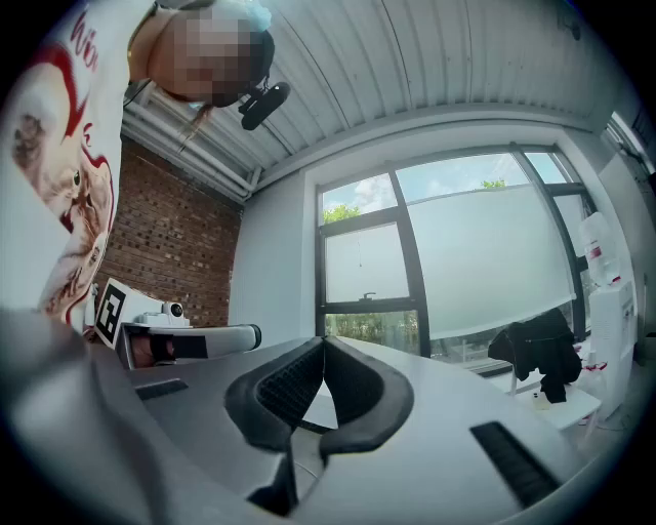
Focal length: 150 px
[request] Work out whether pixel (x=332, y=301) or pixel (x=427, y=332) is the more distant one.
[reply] pixel (x=332, y=301)
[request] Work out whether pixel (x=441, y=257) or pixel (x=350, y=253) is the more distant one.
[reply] pixel (x=350, y=253)
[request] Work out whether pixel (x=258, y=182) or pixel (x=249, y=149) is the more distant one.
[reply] pixel (x=258, y=182)
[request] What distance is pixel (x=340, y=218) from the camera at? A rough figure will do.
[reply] approximately 6 ft
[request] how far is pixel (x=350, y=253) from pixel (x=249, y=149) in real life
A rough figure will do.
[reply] approximately 6 ft
